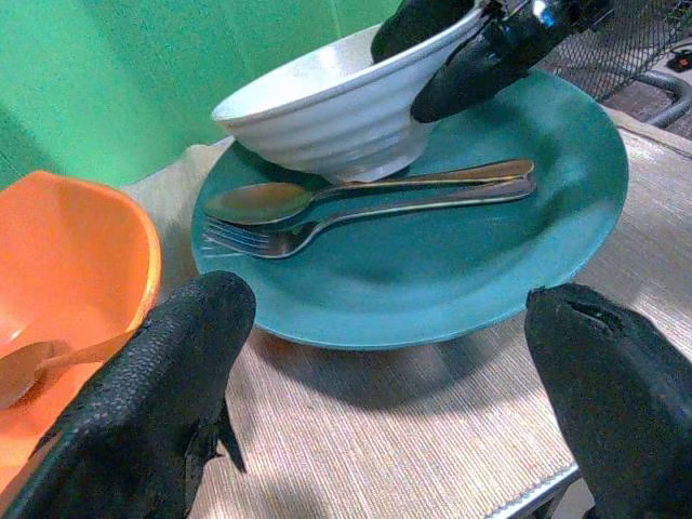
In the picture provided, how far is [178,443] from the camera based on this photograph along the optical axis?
67mm

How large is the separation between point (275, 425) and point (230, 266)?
8.1cm

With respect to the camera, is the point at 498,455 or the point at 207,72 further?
the point at 207,72

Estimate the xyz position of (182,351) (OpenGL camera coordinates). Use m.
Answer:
(-0.026, -0.014, -0.068)

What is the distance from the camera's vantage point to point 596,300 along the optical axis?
84mm

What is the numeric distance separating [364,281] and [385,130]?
75 millimetres

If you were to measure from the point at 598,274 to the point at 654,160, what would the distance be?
0.270 feet

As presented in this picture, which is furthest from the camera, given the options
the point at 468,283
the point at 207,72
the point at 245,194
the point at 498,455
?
the point at 207,72

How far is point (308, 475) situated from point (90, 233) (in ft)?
0.526

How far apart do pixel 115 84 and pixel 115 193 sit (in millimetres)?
159

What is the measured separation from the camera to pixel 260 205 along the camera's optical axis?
251 millimetres

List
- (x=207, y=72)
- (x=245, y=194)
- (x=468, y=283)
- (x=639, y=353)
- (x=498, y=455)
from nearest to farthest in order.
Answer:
(x=639, y=353) → (x=498, y=455) → (x=468, y=283) → (x=245, y=194) → (x=207, y=72)

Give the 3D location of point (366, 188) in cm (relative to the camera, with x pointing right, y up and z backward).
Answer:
(1.0, 4.0, -25.0)

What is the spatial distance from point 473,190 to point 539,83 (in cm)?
7.0

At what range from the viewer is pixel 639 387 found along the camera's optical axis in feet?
0.213

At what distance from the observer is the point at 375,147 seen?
21.4cm

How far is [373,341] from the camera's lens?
16.8cm

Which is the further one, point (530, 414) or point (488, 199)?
point (488, 199)

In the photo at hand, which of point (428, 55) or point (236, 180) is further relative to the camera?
point (236, 180)

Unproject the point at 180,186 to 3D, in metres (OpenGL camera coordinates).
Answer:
(-0.133, 0.057, -0.346)

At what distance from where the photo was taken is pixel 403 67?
17.9cm

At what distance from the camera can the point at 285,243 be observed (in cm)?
24.0

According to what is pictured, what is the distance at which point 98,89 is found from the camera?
0.309 meters
